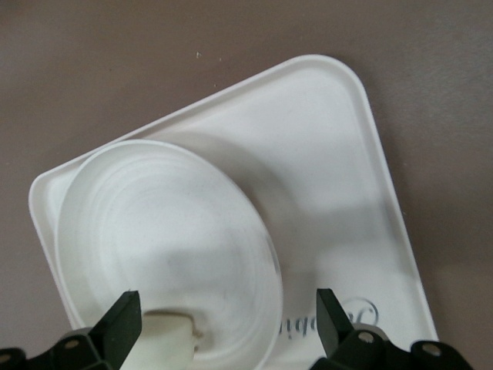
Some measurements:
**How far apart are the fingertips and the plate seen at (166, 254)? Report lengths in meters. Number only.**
0.097

